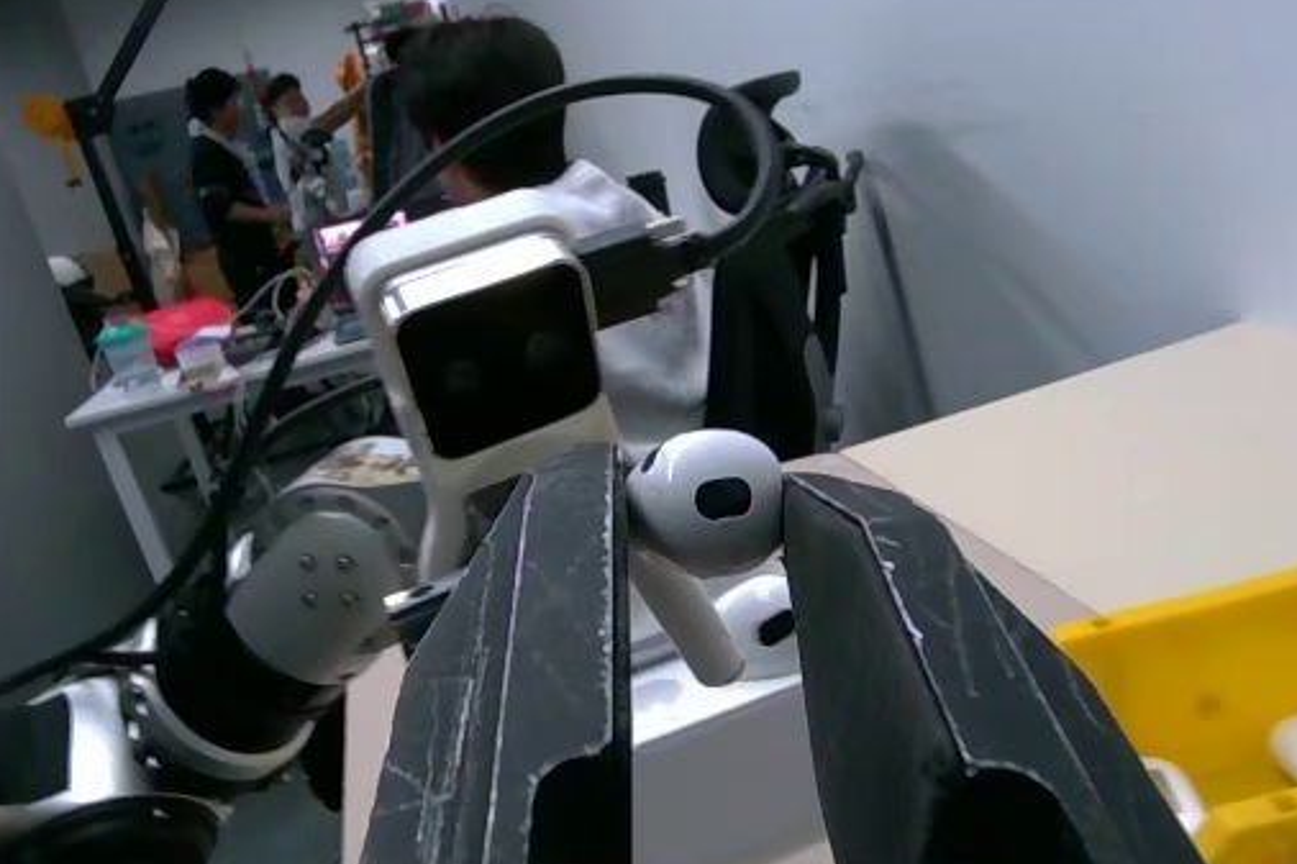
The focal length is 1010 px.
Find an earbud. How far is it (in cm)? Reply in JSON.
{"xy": [706, 496], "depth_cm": 10.3}
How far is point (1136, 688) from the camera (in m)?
0.390
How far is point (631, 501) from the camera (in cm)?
10.3
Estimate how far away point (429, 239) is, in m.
0.213
